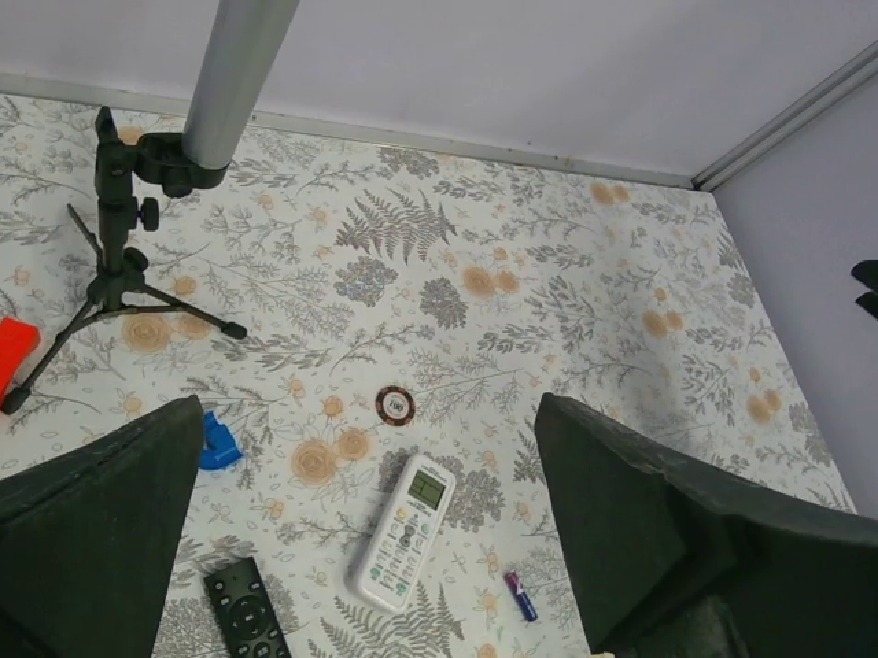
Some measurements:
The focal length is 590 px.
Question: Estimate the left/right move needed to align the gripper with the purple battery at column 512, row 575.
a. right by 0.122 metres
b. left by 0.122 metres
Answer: a.

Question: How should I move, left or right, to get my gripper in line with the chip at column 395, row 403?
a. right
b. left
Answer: a.

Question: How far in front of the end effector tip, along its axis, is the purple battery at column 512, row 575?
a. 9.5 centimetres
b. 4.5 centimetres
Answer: a.

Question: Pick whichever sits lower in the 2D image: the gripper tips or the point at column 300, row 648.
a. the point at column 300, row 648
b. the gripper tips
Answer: a.

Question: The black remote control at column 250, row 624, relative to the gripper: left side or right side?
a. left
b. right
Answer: a.

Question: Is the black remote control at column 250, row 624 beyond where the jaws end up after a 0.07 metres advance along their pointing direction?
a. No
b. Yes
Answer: a.

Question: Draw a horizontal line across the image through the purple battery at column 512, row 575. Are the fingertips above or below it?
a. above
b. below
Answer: a.

